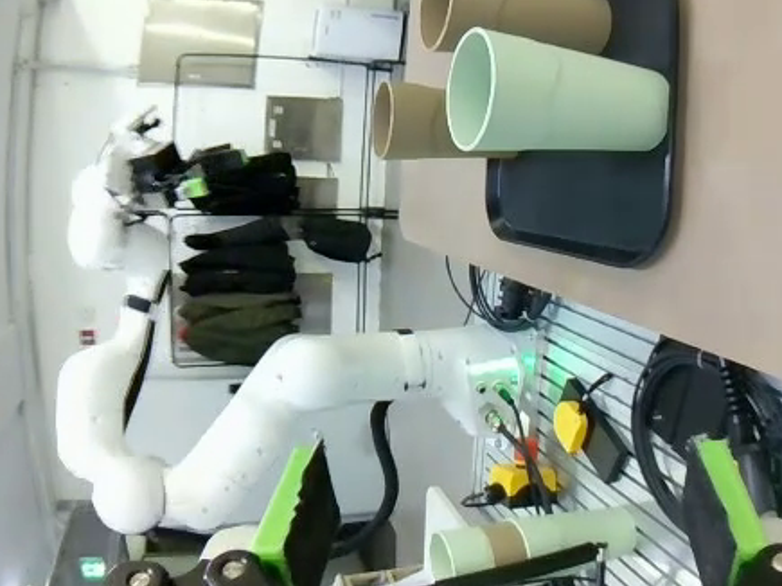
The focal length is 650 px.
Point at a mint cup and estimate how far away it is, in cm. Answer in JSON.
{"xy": [518, 94], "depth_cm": 41.9}
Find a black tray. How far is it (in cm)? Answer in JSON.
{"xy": [594, 205], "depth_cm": 59.3}
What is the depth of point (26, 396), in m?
3.363
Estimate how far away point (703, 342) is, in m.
0.463
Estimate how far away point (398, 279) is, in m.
4.135
